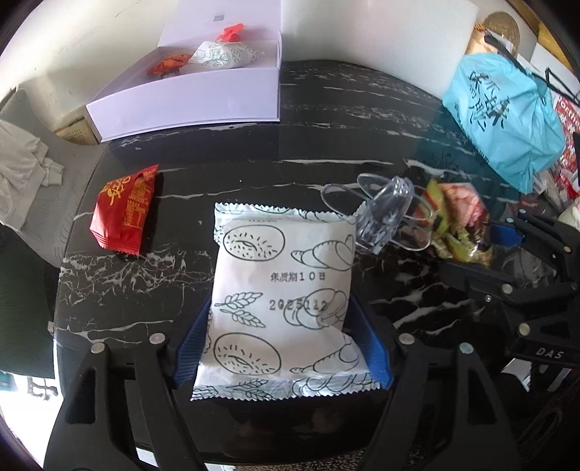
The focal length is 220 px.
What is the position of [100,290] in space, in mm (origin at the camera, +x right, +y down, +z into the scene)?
(-135, 43, 120)

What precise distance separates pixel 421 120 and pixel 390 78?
14.9 centimetres

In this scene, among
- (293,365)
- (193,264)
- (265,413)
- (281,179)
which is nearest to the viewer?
(293,365)

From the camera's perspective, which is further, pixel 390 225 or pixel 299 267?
pixel 390 225

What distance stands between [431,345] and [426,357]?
0.08 metres

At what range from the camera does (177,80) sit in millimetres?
151

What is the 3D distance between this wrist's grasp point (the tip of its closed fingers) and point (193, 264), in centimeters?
5.9

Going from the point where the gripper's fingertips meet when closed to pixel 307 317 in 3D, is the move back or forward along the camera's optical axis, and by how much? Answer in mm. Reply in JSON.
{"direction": "back", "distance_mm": 48}

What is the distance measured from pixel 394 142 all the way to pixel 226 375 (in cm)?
24.8

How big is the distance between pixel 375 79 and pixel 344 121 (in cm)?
18.4

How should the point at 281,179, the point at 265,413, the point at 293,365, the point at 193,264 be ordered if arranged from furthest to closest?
the point at 281,179, the point at 193,264, the point at 265,413, the point at 293,365

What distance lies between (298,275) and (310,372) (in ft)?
0.13

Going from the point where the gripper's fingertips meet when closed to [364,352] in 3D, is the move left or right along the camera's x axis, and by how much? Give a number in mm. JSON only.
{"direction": "right", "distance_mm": 34}

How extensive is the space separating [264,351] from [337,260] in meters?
0.05

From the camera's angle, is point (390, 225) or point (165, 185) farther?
point (165, 185)

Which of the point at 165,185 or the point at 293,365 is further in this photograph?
the point at 165,185

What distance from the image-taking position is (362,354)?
7.9cm

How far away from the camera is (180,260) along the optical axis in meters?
0.14

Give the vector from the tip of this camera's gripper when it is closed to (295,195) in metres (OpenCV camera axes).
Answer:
(0.010, -0.063, 0.033)

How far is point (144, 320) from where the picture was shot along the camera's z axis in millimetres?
115

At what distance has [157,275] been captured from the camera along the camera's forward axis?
0.13 metres

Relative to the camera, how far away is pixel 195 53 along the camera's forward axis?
0.777 ft

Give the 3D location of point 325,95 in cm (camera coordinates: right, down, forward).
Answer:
(5.4, -17.5, 24.1)

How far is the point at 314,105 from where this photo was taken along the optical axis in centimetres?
22.6

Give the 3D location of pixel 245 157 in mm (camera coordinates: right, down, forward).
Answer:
(-32, -64, 180)

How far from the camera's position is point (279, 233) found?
0.311 ft

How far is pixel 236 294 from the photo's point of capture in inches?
3.41
